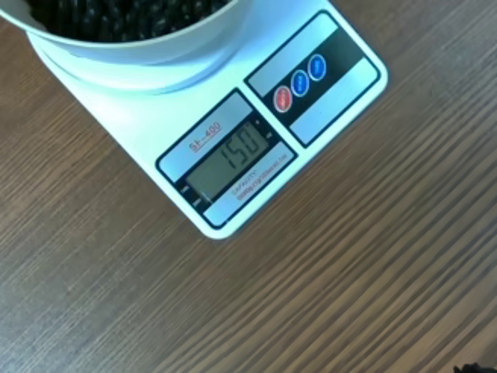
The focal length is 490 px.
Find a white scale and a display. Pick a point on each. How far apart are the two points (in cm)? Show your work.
White scale: pixel (256, 100), depth ~ 29.5 cm
Display: pixel (243, 146), depth ~ 29.4 cm
Difference in the image plane ~ 2.9 cm
Depth difference = 29.5 - 29.4 = 0.1 cm
Total distance = sqrt(difference in the image plane**2 + depth difference**2) = sqrt(2.9**2 + 0.1**2) = 2.9 cm
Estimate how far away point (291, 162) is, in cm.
29.7
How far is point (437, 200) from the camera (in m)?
0.314
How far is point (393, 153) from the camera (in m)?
0.315
